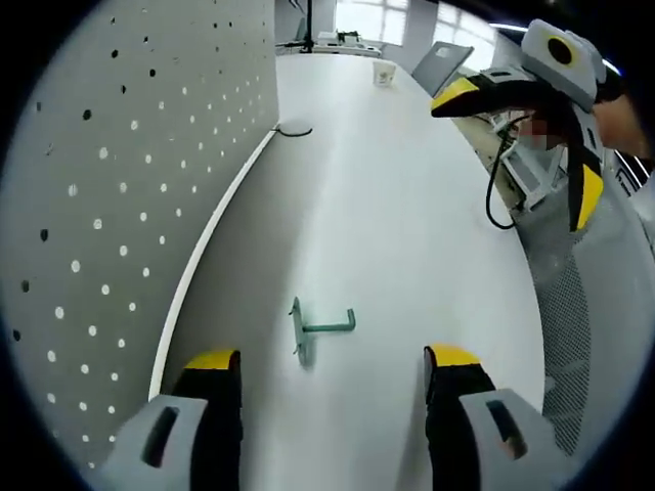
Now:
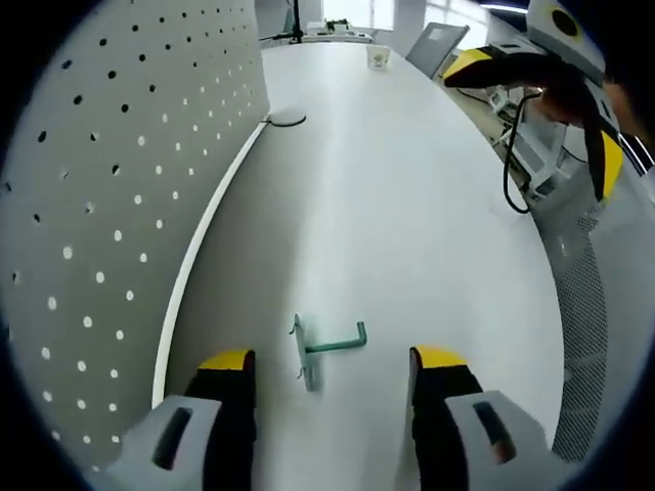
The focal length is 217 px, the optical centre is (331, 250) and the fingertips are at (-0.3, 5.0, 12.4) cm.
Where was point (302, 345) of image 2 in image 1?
[299, 325]
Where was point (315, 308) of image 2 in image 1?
[312, 295]
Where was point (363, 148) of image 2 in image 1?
[363, 161]
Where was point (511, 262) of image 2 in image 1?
[492, 271]
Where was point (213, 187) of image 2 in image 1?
[217, 198]
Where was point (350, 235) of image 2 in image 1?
[346, 237]
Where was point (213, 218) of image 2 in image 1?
[214, 230]
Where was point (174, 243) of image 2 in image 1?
[176, 256]
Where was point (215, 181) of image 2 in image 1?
[222, 189]
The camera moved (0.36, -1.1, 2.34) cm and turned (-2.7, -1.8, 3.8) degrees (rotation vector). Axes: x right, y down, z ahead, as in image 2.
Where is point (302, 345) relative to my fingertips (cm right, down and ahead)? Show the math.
Match in image 1: (299, 325)
Lens distortion: too large to triangulate
Estimated depth ~ 11.4 cm
Right of the camera ~ -1.6 cm
Down from the camera ~ 5.4 cm
Offset = (right, down, depth) - fingertips = (-1.6, 5.4, 11.4) - (-0.3, 5.0, 12.4) = (-1.3, 0.4, -1.0) cm
If I closed now, would that point be between the fingertips? yes
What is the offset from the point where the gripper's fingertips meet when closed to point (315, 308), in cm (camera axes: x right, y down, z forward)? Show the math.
Match in image 1: (312, 295)
Lens distortion: small
Corrected for the turn = (312, 295) rotated by (2.7, 1.8, -3.8) degrees = (322, 285)
Parallax in y = 285 - 308 = -23 px
Pixels from centre = 285 - 250 = 35 px
Depth = (focal length * move down - pixels from centre * move ahead) / parallax = (217 * (-1.1) - 35 * 2.34) / (-23) = (-238.7 - 81.9) / (-23) = -320.6 / (-23) = 13.9 cm
Right of the camera = (x - centre x) * depth / focal length = (315 - 331) * 13.9 / 217 = -1.0 cm
Down from the camera = (y - centre y) * depth / focal length = (308 - 250) * 13.9 / 217 = 3.7 cm
Offset = (right, down, depth) - fingertips = (-1.0, 3.7, 13.9) - (-0.3, 5.0, 12.4) = (-0.7, -1.3, 1.5) cm
If I closed now, would that point be between the fingertips? no
